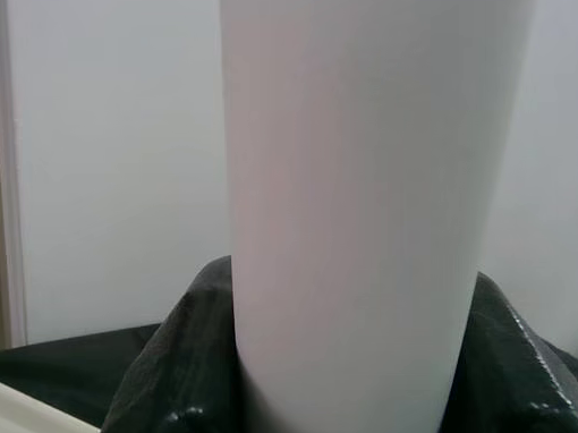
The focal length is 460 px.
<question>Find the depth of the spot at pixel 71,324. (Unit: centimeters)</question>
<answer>Looks like 54.6 cm.</answer>
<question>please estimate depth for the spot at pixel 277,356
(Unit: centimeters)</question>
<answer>I'd say 5.8 cm.</answer>
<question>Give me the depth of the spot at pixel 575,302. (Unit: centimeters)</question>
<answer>Close to 85.9 cm.</answer>
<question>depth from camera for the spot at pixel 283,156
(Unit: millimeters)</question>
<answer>Around 54 mm.</answer>
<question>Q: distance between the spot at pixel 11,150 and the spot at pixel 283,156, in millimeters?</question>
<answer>They're about 494 mm apart.</answer>
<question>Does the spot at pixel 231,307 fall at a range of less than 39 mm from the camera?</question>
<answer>no</answer>
